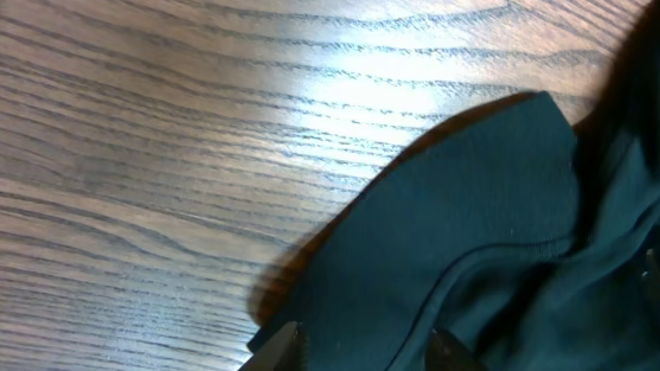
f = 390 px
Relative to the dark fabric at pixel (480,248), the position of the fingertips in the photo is lower.
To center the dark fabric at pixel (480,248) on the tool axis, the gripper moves 51 millimeters right and 22 millimeters down.
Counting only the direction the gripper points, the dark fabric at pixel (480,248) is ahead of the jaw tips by 78 millimeters.
